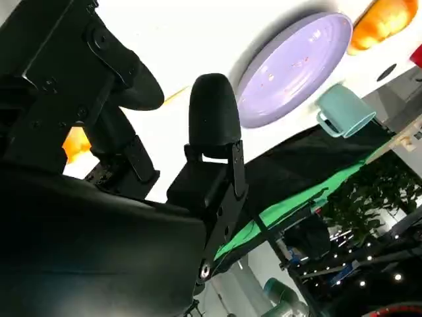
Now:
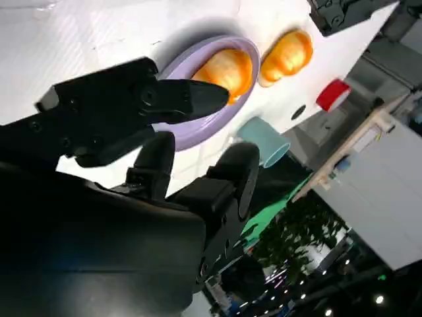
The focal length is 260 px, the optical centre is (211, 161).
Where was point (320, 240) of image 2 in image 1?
[395, 203]
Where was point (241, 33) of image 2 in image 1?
[334, 8]
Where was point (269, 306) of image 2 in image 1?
[331, 263]
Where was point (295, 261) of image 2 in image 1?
[364, 223]
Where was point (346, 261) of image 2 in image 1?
out of view
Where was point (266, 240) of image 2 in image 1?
[333, 201]
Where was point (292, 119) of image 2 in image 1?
[378, 80]
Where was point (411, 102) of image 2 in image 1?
out of view
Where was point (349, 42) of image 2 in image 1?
out of view
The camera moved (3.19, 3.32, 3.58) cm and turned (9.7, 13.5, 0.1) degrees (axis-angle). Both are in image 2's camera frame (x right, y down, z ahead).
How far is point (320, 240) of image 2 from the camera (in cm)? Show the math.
Match in image 1: (395, 203)
Lens distortion: small
With the camera's turn undone = (395, 203) rotated by (-9.7, -13.5, -0.1) degrees = (320, 241)
Parallax in y = 241 − 240 = 1 px, too small to triangulate
Depth by eye ≈ 333.3 cm
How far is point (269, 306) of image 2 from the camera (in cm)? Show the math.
Match in image 1: (331, 263)
Lens distortion: small
With the camera's turn undone = (331, 263) rotated by (-9.7, -13.5, -0.1) degrees = (270, 307)
Parallax in x = 270 − 269 = 1 px, too small to triangulate
Depth by eye ≈ 428.5 cm
